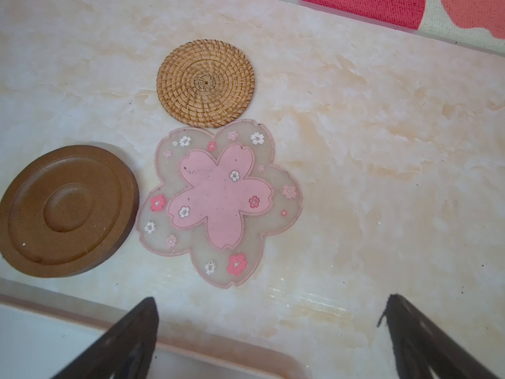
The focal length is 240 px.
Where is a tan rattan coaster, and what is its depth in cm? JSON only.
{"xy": [206, 76], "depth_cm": 27.0}
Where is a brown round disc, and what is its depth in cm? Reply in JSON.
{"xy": [68, 206], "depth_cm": 21.2}
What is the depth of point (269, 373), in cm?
18.3
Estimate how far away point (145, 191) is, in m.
0.227
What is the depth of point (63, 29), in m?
0.280
